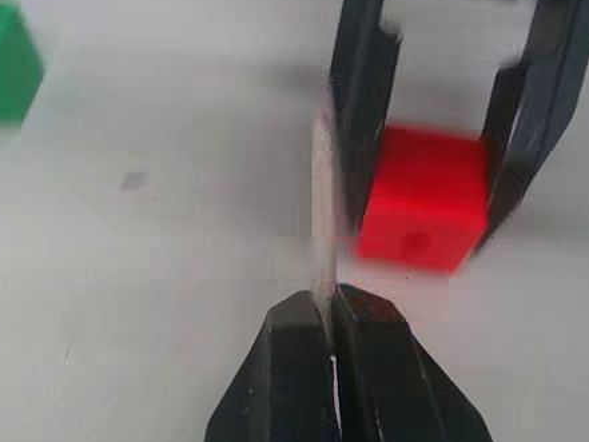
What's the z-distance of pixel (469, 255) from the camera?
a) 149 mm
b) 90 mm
a)
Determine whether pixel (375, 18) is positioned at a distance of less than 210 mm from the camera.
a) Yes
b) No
a)
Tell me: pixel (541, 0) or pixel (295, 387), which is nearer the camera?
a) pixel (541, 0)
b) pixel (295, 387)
b)
